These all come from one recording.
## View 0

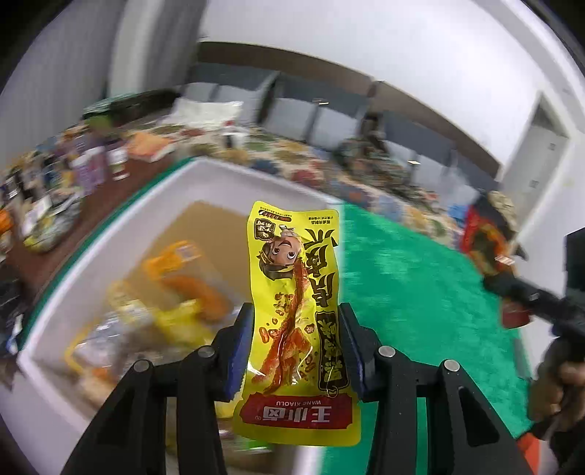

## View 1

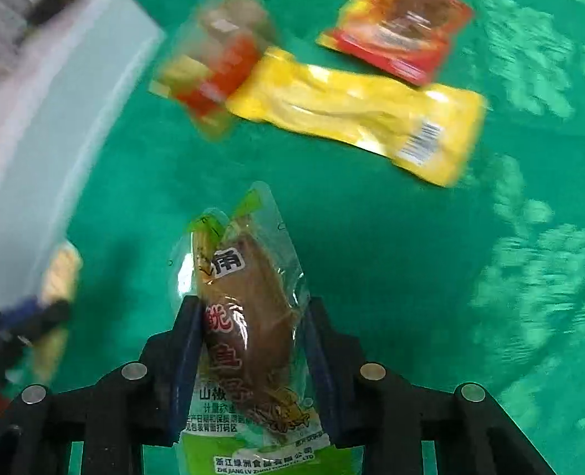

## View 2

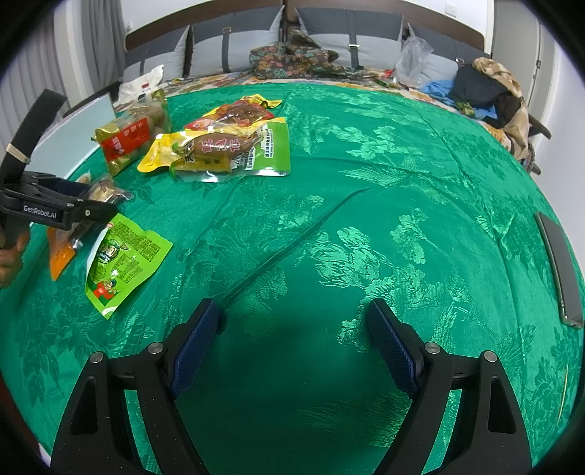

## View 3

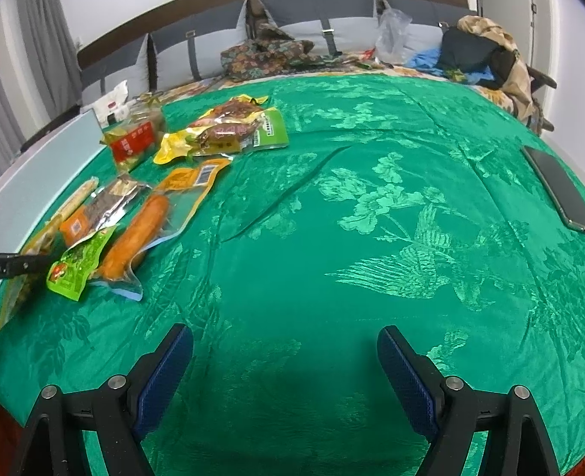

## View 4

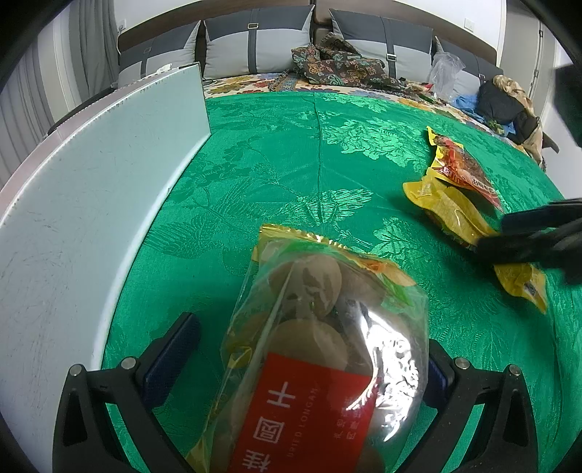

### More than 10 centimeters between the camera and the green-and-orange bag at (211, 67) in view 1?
yes

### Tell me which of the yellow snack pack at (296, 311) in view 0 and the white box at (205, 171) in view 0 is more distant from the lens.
white box

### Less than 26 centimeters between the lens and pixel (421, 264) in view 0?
no

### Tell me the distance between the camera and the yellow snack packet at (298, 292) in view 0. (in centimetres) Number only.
12.1

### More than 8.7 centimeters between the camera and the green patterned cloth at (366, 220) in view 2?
yes

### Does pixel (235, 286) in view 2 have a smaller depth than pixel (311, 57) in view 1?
yes

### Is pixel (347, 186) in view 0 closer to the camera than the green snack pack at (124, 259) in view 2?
no

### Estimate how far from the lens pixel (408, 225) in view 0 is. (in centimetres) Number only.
89.2

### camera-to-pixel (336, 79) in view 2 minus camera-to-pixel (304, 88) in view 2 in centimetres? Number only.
32.9

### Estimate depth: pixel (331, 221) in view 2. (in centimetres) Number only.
15.8

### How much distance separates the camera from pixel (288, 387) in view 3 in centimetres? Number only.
11.8

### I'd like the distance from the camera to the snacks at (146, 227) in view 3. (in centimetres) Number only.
19.8

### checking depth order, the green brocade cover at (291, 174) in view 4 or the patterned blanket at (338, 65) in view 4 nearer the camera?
green brocade cover

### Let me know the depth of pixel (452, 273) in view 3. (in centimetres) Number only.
15.0

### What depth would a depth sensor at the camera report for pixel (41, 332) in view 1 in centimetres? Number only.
15.7

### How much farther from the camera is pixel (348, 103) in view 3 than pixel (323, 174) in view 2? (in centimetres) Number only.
18.5

